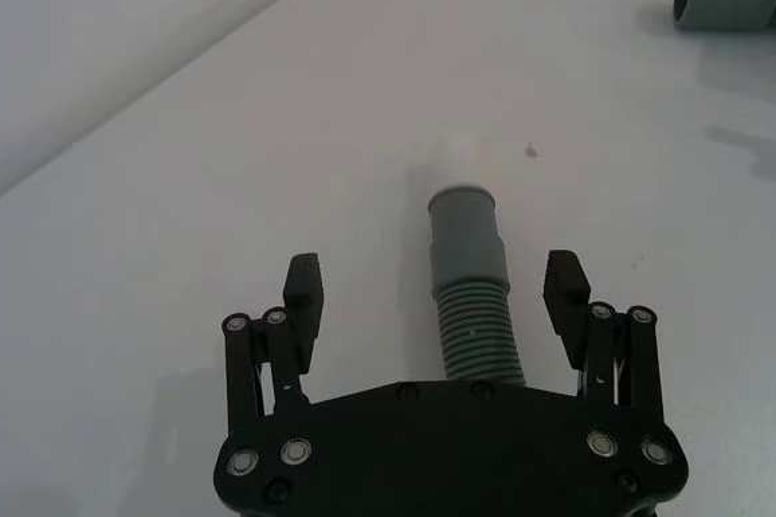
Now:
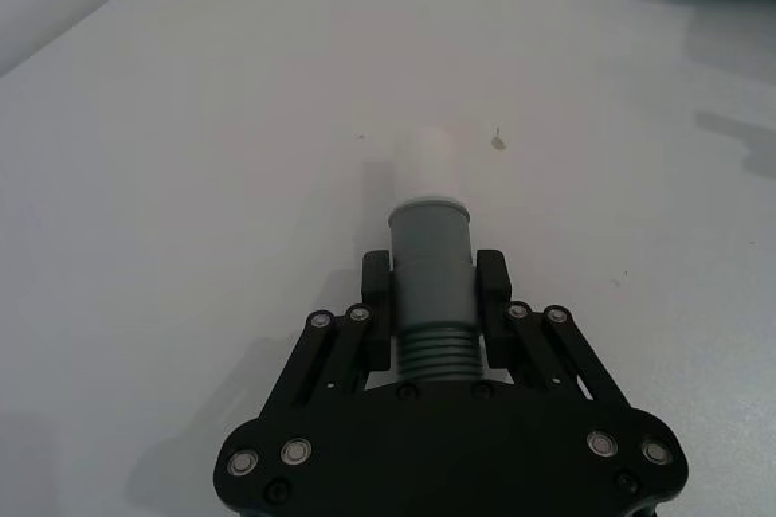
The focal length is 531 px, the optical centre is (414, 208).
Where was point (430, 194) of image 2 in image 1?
[471, 183]
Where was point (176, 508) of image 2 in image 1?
hidden
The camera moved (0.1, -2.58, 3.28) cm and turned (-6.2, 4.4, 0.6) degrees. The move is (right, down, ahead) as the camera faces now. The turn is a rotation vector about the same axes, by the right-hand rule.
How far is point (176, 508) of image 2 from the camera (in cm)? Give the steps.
Same point in image 1: hidden, so can't triangulate
Depth ≈ 15.3 cm
